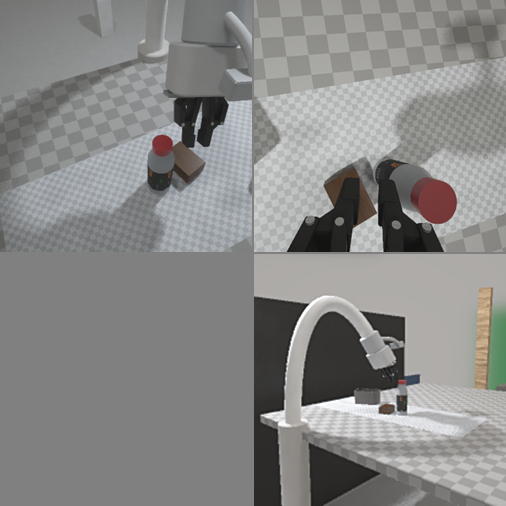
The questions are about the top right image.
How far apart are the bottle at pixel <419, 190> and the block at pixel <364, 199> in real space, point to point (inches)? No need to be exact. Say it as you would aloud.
four inches
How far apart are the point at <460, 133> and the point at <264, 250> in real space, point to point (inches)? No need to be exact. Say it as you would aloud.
thirteen inches
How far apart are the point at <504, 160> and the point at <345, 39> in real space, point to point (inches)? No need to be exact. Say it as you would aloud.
thirteen inches
